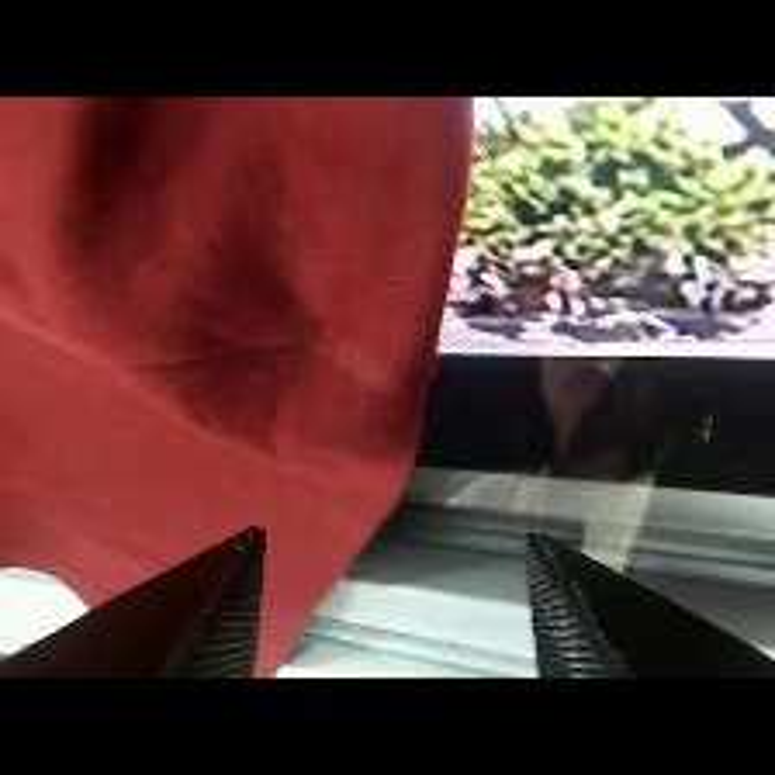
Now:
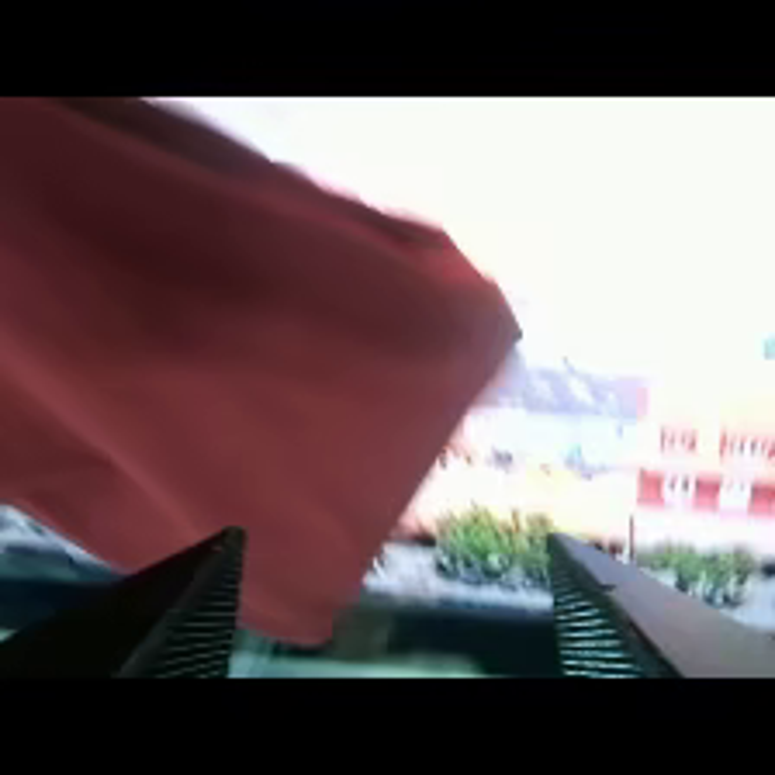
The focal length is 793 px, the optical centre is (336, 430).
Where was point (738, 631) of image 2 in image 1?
on the gripper
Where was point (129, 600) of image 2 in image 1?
on the gripper
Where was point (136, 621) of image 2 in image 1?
on the gripper
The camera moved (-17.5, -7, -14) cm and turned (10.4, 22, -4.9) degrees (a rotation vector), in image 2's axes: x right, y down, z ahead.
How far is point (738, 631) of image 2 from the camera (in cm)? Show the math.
Same point in image 1: it moves with the camera, so can't triangulate
Estimated depth ≈ 11.6 cm
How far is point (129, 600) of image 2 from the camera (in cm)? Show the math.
Same point in image 1: it moves with the camera, so can't triangulate
Estimated depth ≈ 12.5 cm
